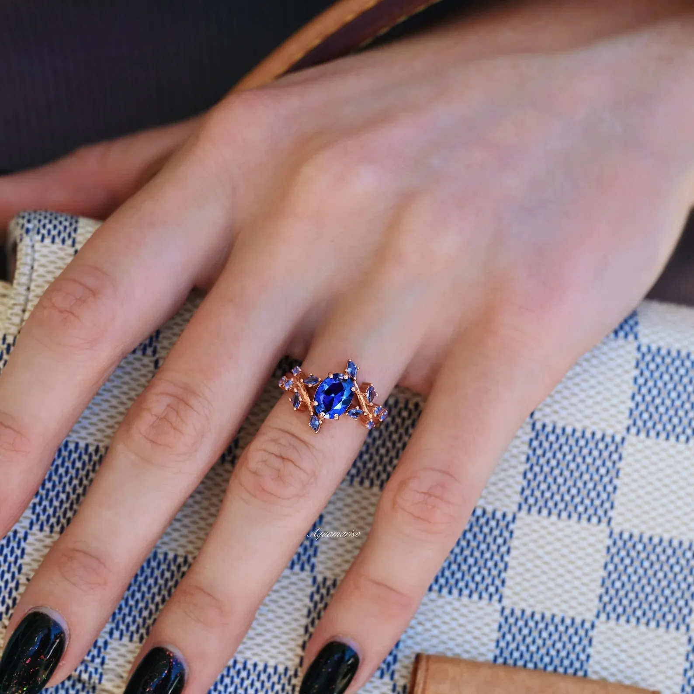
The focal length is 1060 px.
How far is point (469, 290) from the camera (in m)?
0.198
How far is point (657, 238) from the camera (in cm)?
20.7
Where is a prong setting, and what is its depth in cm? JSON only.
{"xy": [333, 396], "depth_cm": 18.6}
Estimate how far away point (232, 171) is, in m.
0.204
